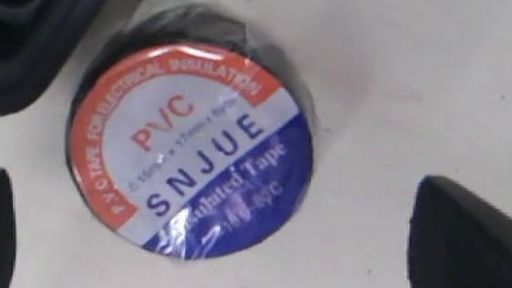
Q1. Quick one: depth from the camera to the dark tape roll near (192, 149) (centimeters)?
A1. It's 13.5 cm away.

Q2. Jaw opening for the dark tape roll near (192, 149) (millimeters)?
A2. Approximately 52 mm.

